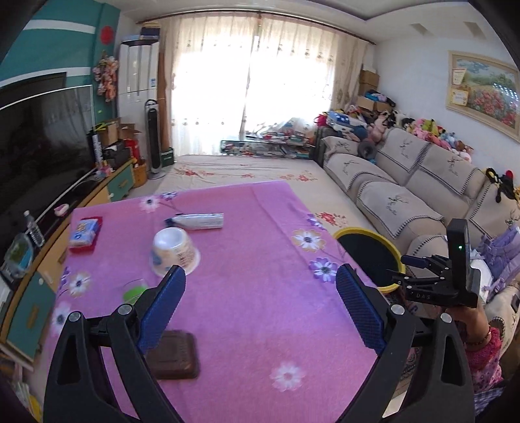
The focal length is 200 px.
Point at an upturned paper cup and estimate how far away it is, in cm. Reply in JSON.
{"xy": [174, 251], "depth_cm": 29.3}
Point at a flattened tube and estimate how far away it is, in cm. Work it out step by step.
Pixel: (197, 222)
Endpoints: (164, 222), (223, 221)
Span in the image = √((223 − 164)² + (222 − 221)²) = 59 px
Actual span ≈ 12.5 cm
Depth = focal length × actual span / span in the image = 200 × 12.5 / 59 = 42.4 cm
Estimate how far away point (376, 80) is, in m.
2.104
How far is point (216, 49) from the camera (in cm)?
195.9
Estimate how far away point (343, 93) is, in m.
2.402
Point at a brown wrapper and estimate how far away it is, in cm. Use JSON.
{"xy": [177, 356], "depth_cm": 17.5}
